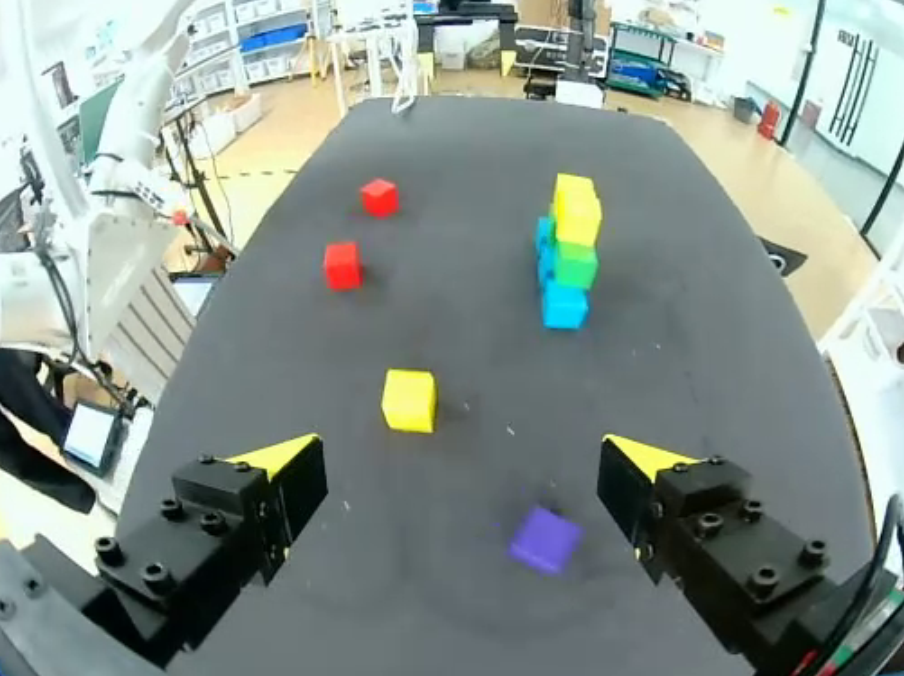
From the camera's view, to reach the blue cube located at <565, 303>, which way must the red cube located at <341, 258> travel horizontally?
right
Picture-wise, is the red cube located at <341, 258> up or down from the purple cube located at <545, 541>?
up
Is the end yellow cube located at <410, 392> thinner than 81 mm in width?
Yes
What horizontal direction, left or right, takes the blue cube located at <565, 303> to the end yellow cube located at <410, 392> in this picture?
left
